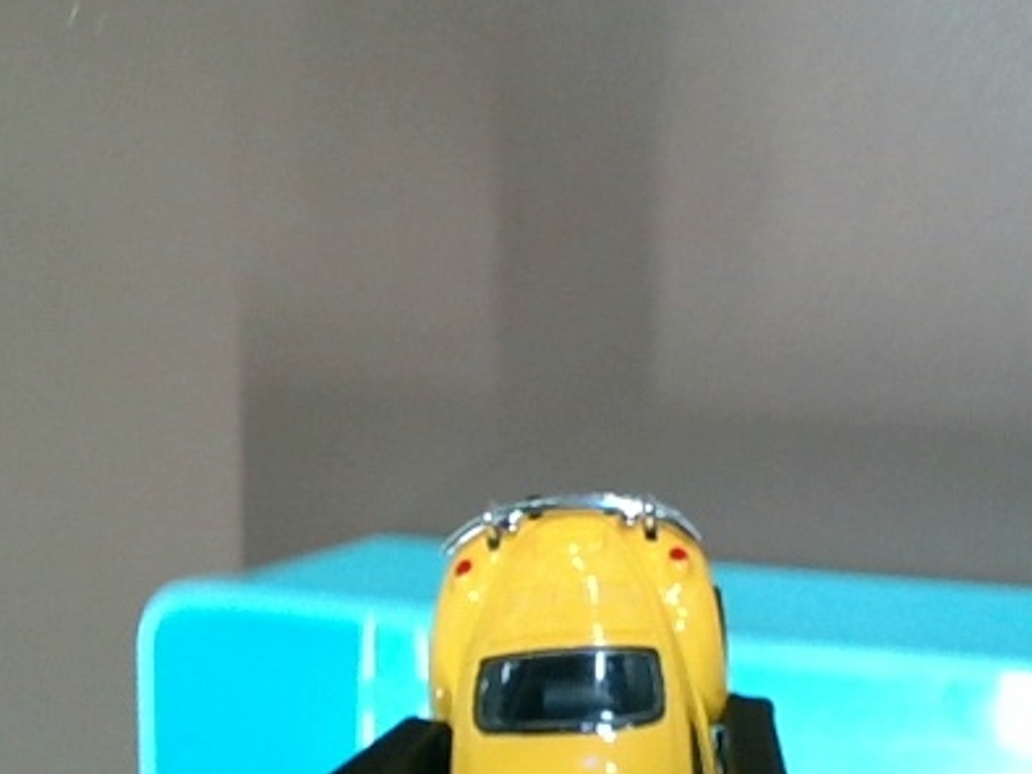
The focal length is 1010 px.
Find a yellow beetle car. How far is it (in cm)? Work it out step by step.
Location: (578, 634)
Edge pixels: (454, 761), (718, 748)
Size in pixels = √((718 − 454)² + (761 − 748)²) = 264 px
Physical size ≈ 3.8 cm
Distance from the camera = focal length × physical size / size in pixels = 1010 × 3.8 / 264 = 14.5 cm
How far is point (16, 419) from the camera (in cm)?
36.2
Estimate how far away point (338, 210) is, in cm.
33.6
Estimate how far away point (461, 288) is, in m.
0.331
